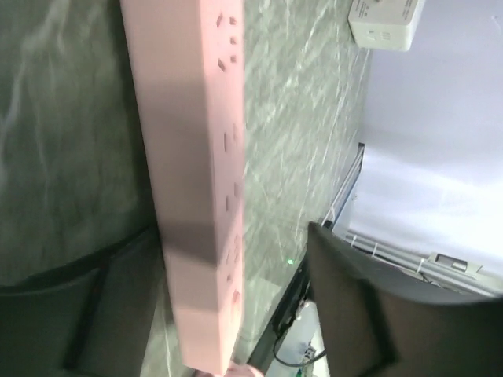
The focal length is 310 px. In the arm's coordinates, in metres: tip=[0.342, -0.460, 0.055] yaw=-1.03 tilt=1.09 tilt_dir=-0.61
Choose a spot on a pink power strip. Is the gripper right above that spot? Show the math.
Pink power strip: pixel (184, 42)
Going straight down, the gripper lands at: (237, 226)
Error right in the picture ≈ -0.025 m
Error up in the picture ≈ 0.083 m
Picture right, in the arm's axes = (cos(yaw), sin(yaw)) = (cos(-1.03), sin(-1.03)) = (0.515, -0.857)
Picture up, in the arm's axes = (-sin(yaw), cos(yaw)) = (0.857, 0.515)
Move = error right × picture right + error up × picture up = -0.025 × (0.515, -0.857) + 0.083 × (0.857, 0.515) = (0.058, 0.064) m
Goal = tip + move = (0.342, -0.460) + (0.058, 0.064) = (0.400, -0.396) m
Length of the move = √(0.058² + 0.064²) = 0.086 m
Lined up (within 0.02 m)? 0.086 ≥ 0.02, so no
